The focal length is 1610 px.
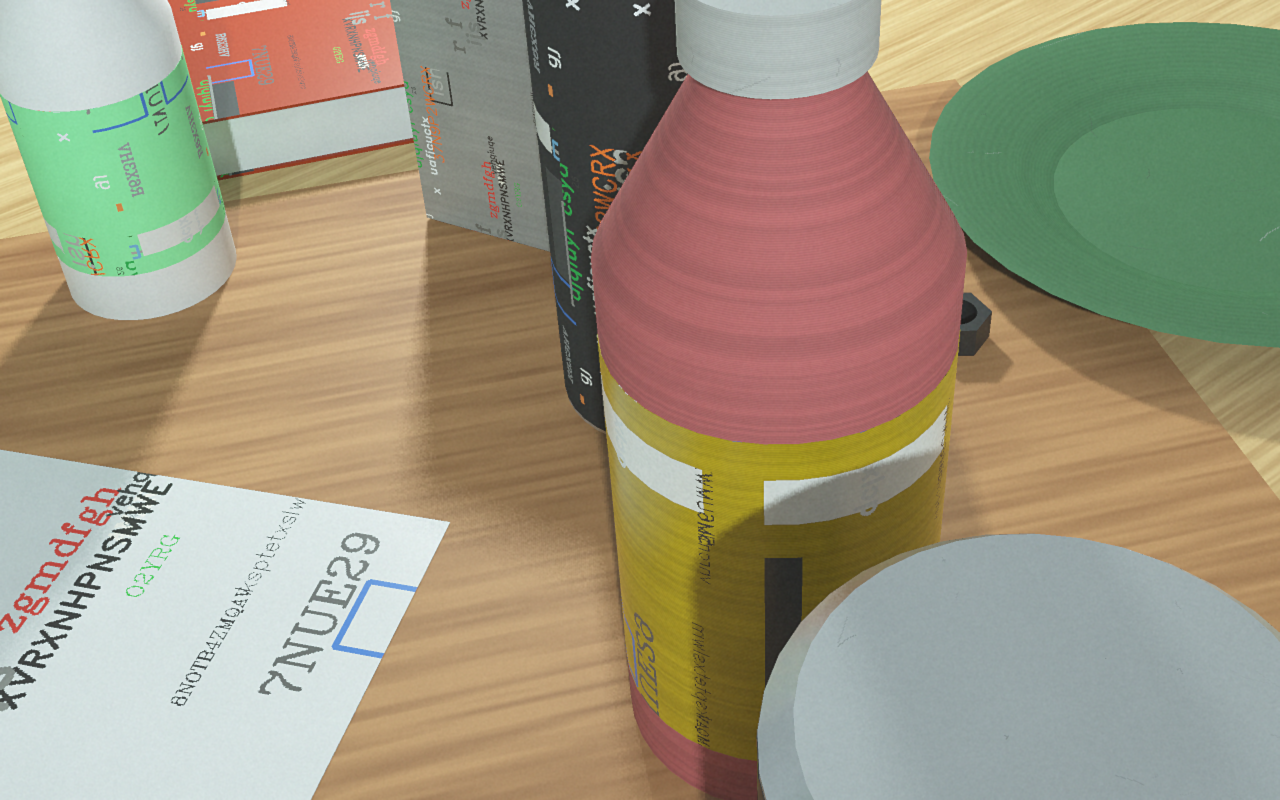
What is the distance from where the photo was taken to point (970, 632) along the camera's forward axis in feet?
0.612

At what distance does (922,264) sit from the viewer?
245mm

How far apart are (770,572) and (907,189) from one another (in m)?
0.069

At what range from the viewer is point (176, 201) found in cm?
43.0

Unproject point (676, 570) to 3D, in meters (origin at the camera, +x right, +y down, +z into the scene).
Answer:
(0.006, 0.030, 0.279)

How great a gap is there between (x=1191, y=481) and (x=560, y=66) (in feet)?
0.576

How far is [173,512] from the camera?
38.6 centimetres

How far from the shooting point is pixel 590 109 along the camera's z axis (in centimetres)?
33.1

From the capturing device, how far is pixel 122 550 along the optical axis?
1.237ft

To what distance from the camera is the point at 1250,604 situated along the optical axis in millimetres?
346

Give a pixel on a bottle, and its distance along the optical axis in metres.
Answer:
(767, 362), 0.240 metres

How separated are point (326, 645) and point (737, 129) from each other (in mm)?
171

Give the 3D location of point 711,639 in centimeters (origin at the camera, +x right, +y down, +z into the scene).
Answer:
(1.3, 4.2, 28.5)

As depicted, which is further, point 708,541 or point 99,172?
point 99,172

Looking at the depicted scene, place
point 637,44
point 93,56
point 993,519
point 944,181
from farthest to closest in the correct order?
point 944,181 → point 93,56 → point 993,519 → point 637,44

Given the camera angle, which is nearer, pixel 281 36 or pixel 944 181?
pixel 944 181

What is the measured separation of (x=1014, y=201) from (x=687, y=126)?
0.751ft

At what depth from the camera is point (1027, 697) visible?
17.9cm
